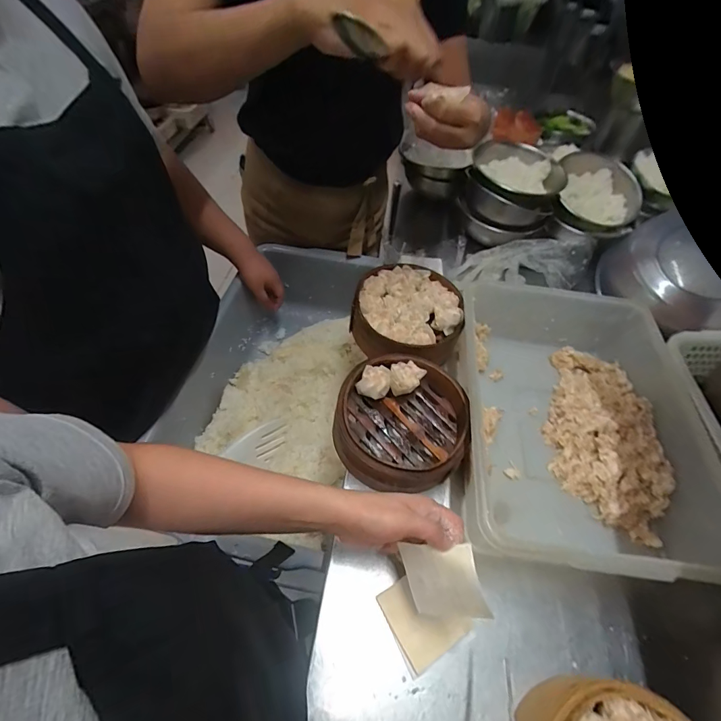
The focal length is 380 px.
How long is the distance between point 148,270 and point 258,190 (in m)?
0.35

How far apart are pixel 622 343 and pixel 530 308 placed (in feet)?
0.48

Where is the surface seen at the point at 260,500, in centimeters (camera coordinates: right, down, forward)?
(-8.9, 12.5, 33.7)

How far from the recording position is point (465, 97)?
42.0 centimetres

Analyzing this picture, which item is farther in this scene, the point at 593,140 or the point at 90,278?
the point at 593,140

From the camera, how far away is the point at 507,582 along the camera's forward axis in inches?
16.24

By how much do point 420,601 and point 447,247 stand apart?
55.7cm

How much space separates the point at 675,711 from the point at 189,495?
1.448 ft

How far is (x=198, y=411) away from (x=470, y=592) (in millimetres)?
551

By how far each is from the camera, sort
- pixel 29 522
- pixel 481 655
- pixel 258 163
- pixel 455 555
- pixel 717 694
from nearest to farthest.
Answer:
pixel 29 522, pixel 455 555, pixel 481 655, pixel 717 694, pixel 258 163

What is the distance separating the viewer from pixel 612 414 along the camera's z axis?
1.623 feet

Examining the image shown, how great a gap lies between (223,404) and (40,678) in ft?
2.04

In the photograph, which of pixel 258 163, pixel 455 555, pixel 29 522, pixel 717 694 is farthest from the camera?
pixel 258 163

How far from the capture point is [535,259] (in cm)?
66.5

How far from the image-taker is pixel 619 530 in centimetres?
45.7

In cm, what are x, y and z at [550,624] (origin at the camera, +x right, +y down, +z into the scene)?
(19.8, 27.5, 39.4)

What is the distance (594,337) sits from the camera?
0.60 meters

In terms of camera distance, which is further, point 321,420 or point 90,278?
point 321,420

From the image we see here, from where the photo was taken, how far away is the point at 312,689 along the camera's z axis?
0.35 meters

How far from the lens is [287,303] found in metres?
0.94

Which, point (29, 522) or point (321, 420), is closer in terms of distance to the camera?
point (29, 522)

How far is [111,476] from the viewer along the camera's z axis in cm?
25.4

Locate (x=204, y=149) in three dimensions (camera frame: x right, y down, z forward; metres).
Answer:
(-0.936, -1.263, 2.266)
